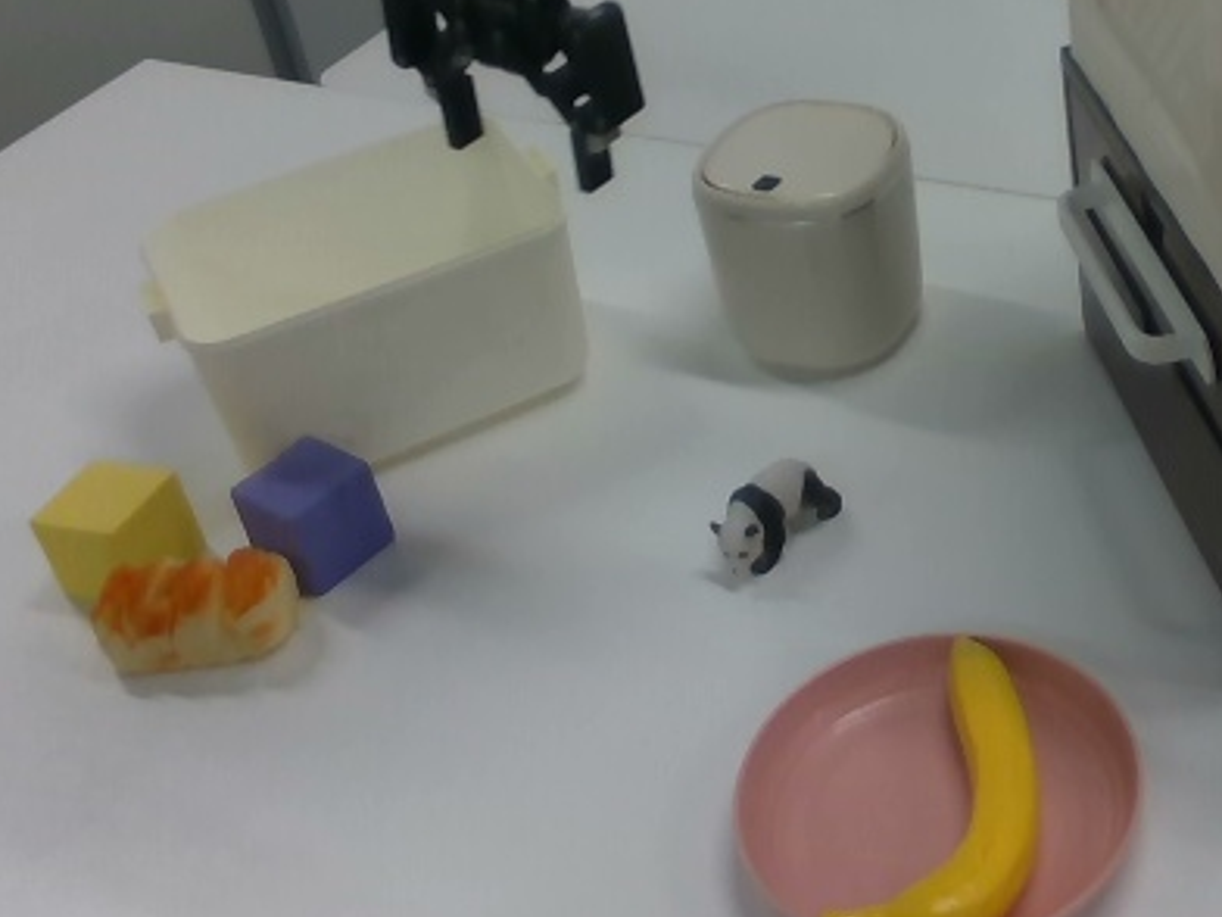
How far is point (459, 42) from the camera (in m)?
0.95
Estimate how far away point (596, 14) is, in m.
0.91
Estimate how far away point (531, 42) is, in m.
0.93
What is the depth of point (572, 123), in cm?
94.7
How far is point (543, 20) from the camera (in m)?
0.92
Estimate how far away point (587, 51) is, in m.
0.91
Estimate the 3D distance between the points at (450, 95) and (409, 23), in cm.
4.3
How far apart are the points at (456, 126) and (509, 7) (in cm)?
10.6
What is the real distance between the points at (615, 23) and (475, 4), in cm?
7.6
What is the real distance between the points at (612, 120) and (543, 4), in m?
0.07
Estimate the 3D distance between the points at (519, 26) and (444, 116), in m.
0.10
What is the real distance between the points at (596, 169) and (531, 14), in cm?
8.8
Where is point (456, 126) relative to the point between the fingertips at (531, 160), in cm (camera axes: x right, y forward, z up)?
-4.2, 0.9, 1.9
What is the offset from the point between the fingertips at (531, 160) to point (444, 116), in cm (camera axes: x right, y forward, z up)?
-4.7, 0.3, 2.3
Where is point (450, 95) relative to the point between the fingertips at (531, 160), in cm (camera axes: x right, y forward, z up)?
-4.3, -0.2, 3.5
